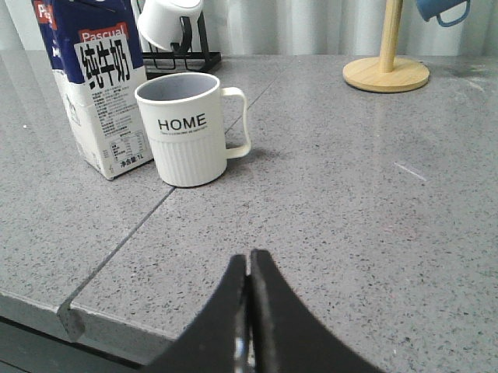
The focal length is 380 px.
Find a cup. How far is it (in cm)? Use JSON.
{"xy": [188, 128], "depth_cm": 35.7}
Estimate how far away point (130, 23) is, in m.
0.372
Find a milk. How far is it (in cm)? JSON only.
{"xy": [97, 93], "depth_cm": 37.4}
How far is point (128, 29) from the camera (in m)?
0.372
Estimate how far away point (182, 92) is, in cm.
40.9
